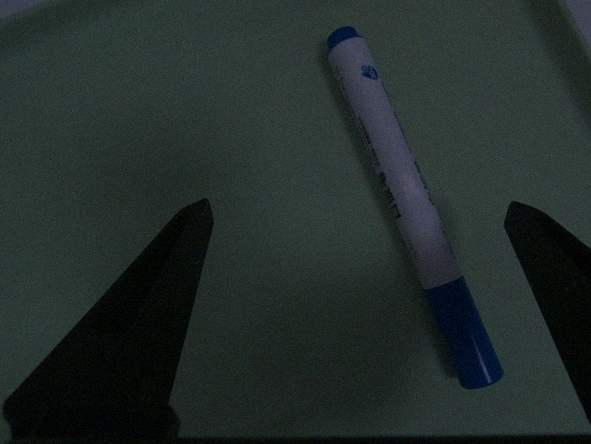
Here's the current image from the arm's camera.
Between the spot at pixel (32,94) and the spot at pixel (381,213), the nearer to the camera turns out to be the spot at pixel (381,213).
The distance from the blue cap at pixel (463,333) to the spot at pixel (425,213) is 4.5 cm.
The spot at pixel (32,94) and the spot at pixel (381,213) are 16.2 cm apart.
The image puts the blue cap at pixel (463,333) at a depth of 13.7 cm.
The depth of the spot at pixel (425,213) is 14.3 cm.
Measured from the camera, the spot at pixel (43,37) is 18.5 cm away.
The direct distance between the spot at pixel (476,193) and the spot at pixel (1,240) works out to 20.0 cm.
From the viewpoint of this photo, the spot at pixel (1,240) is 17.7 cm away.
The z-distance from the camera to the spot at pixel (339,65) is 15.6 cm.
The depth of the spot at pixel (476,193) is 15.6 cm.
